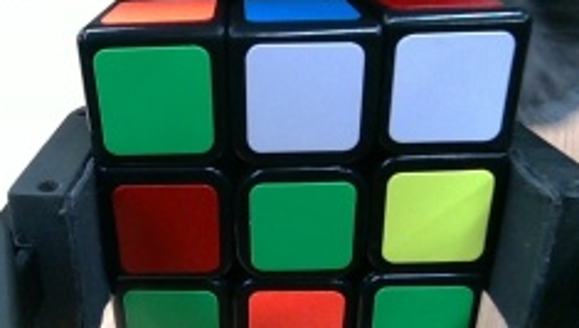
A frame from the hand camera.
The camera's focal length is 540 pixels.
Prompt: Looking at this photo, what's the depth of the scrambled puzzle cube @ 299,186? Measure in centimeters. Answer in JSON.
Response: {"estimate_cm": 8.2}

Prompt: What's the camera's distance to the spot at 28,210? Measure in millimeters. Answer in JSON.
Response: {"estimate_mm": 70}

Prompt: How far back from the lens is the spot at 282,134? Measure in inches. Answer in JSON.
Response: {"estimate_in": 3.1}

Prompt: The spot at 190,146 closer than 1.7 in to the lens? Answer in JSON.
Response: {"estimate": false}

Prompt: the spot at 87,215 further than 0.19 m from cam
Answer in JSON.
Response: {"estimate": false}

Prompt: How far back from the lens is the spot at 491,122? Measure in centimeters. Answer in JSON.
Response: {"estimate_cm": 8.0}

